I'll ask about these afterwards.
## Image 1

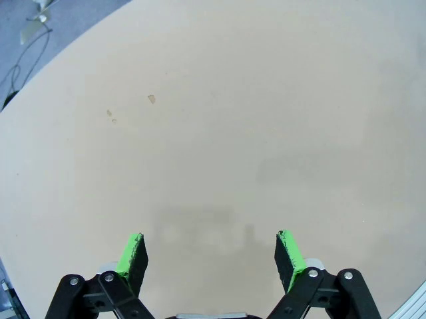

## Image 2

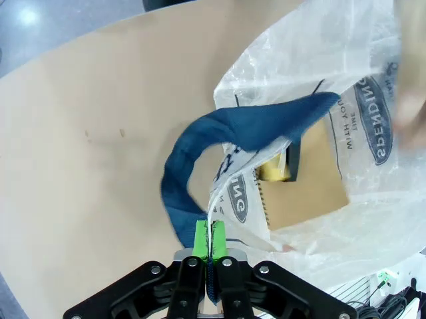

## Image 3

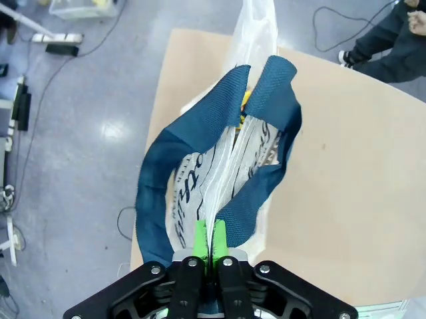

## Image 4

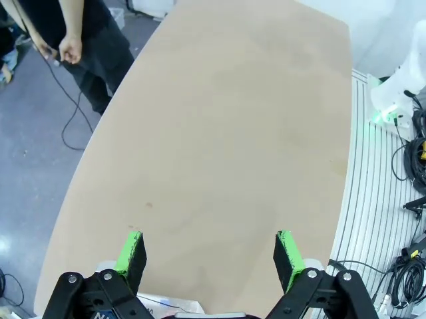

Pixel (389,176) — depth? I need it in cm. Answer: 69.3 cm
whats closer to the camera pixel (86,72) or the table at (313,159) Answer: the table at (313,159)
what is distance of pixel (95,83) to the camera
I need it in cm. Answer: 108.1 cm
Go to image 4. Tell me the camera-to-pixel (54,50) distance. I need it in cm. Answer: 73.1 cm
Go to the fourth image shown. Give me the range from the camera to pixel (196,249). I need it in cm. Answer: 45.3 cm
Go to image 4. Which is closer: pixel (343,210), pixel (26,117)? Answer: pixel (343,210)
